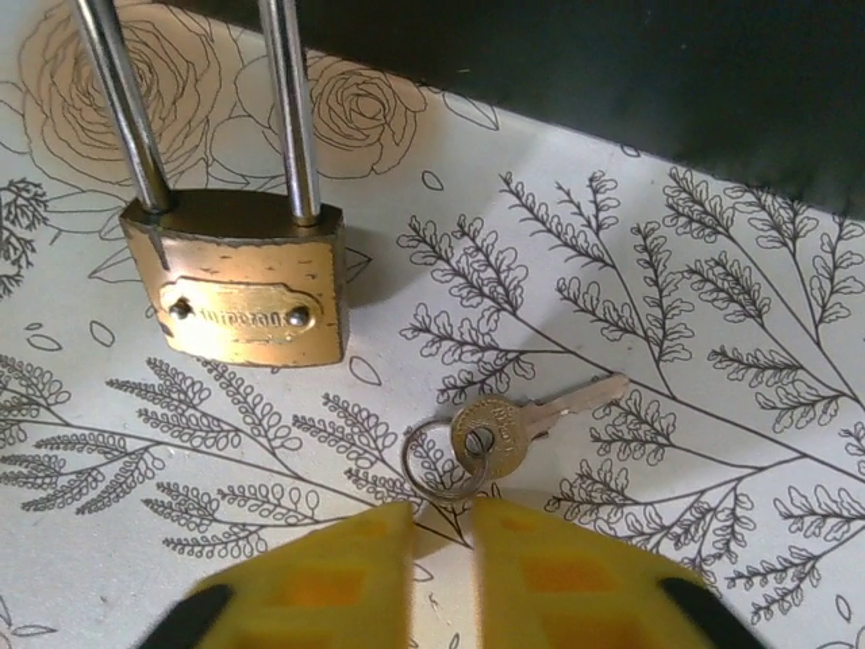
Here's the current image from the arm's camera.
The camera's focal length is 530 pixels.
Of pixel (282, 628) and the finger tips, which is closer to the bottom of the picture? pixel (282, 628)
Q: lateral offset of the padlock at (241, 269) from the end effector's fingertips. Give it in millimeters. left by 28 millimeters
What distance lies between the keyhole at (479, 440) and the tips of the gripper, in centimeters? 1.6 centimeters
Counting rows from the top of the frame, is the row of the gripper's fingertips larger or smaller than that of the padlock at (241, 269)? larger
